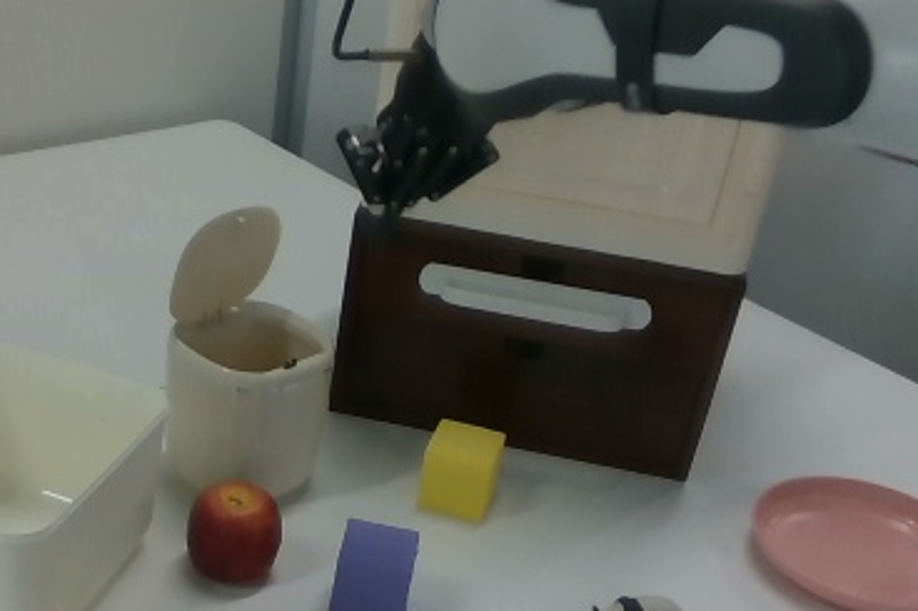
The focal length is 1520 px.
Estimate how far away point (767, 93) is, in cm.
70.8
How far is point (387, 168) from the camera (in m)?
1.072
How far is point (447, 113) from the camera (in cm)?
99.1
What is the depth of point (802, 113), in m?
0.703
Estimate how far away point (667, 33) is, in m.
0.734
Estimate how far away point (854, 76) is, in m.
0.682
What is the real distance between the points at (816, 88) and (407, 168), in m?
0.389
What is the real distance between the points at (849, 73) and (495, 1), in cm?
19.4
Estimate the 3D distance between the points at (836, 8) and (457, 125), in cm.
34.2
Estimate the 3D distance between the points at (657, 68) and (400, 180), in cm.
33.0
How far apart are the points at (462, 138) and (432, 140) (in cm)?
3.8
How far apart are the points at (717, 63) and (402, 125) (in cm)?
32.5
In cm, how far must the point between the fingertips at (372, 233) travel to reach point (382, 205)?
3.9
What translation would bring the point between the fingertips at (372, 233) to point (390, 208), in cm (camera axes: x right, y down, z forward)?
1.0, -1.1, -3.9
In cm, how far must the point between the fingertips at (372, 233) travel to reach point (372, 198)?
5.9
